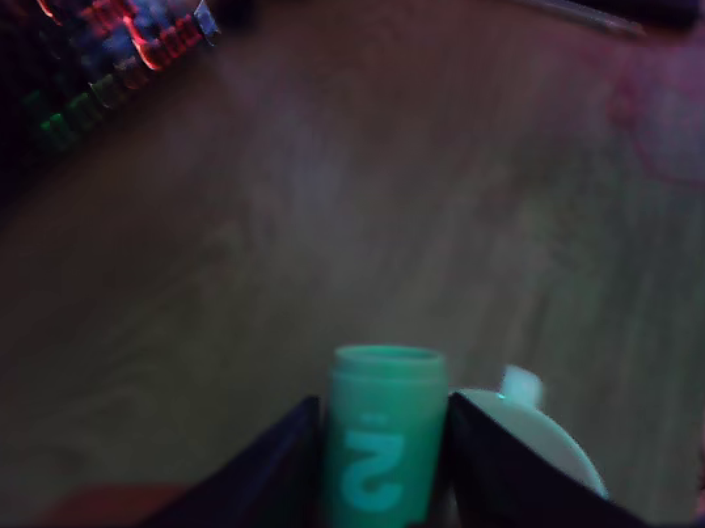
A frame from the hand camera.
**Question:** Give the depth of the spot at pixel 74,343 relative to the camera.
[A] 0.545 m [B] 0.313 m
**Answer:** B

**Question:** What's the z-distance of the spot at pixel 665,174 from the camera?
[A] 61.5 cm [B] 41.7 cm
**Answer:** B

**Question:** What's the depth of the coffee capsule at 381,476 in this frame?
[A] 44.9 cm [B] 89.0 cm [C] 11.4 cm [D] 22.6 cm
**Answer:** C

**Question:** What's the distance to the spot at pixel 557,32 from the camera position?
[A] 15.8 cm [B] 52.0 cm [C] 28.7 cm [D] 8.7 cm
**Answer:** B

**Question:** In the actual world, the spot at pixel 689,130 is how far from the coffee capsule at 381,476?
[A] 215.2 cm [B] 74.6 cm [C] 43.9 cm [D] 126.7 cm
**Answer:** C

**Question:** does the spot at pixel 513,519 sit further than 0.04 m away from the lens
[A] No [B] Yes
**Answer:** B

